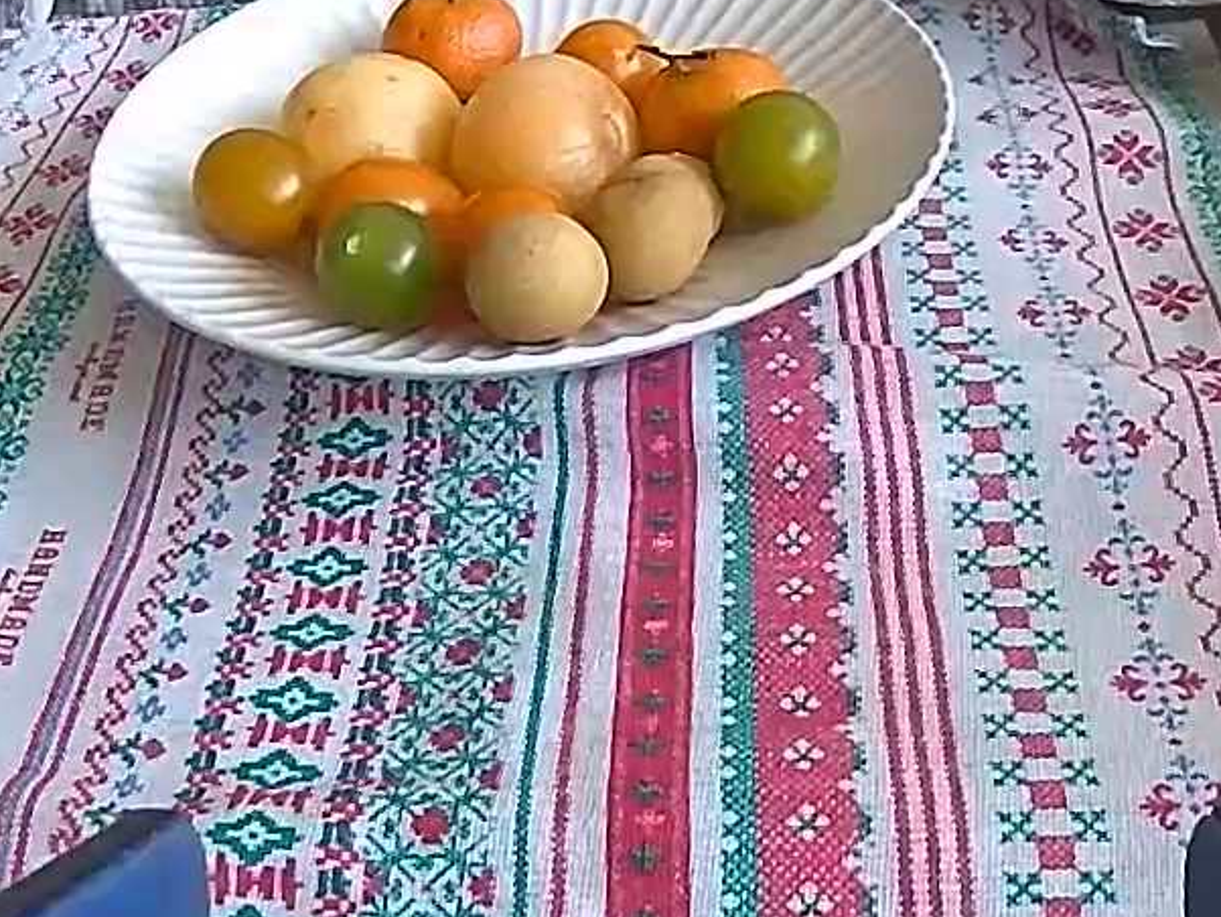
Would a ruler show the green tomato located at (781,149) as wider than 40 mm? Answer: No.
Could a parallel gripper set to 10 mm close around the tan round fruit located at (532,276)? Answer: No.
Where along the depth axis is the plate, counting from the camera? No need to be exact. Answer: 393 mm.
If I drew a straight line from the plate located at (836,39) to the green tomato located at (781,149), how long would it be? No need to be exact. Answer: 79 mm.
